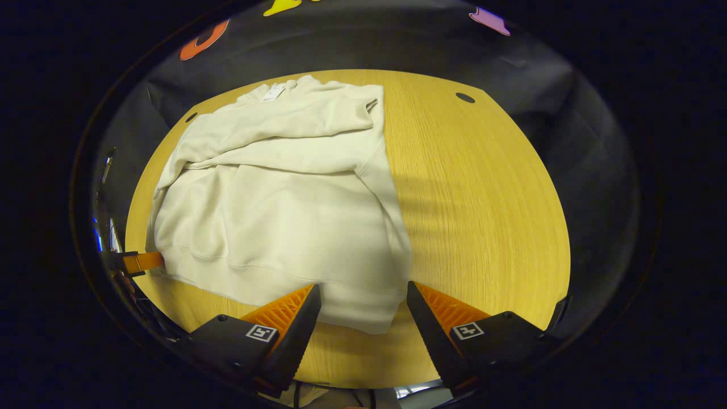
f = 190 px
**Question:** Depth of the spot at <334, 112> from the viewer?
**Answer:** 24.4 cm

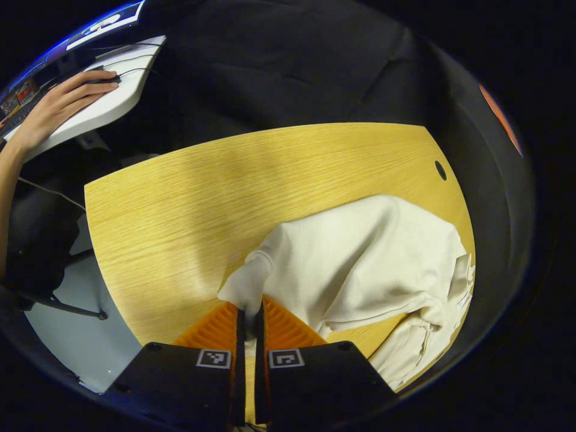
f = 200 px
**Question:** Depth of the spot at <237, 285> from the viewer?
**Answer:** 12.7 cm

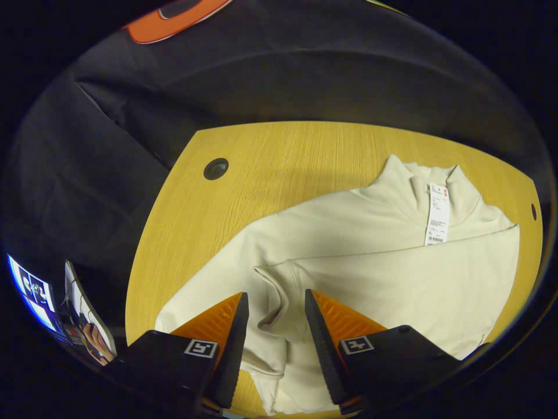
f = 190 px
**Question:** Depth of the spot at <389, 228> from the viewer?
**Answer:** 21.2 cm

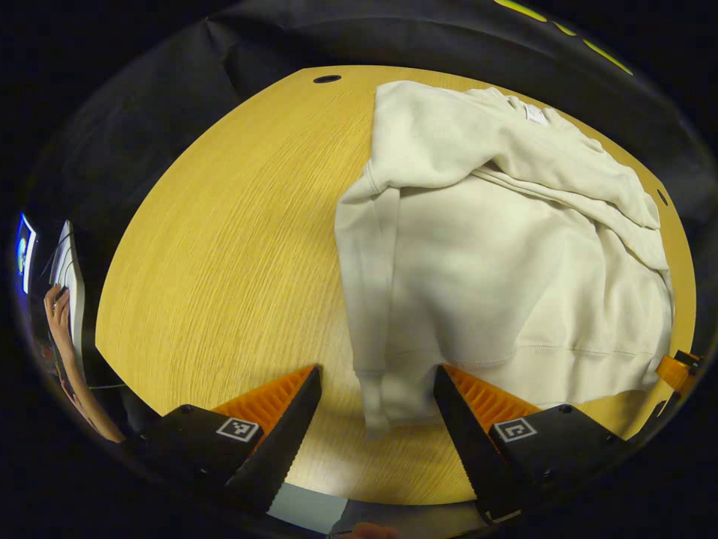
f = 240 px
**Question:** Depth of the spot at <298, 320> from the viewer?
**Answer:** 16.7 cm

